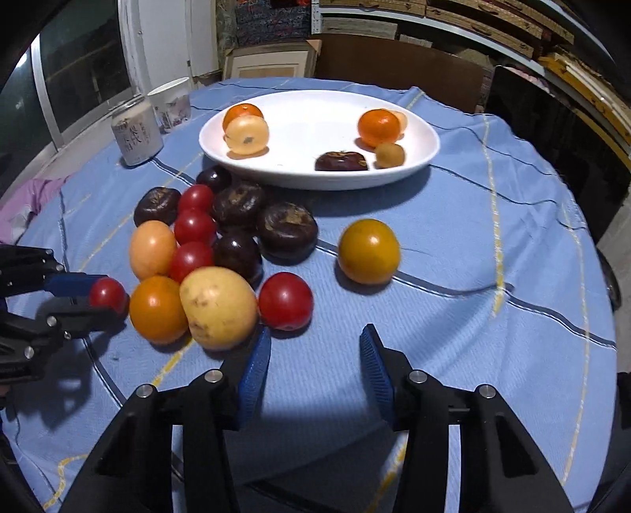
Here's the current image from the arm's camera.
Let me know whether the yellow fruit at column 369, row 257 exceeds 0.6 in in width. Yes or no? Yes.
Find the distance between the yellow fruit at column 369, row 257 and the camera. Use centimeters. 12.6 cm.
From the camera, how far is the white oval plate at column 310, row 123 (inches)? 10.7 in.
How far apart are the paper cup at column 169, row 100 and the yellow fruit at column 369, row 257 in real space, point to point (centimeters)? 38.1 cm.
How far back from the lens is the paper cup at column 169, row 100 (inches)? 10.0 in.
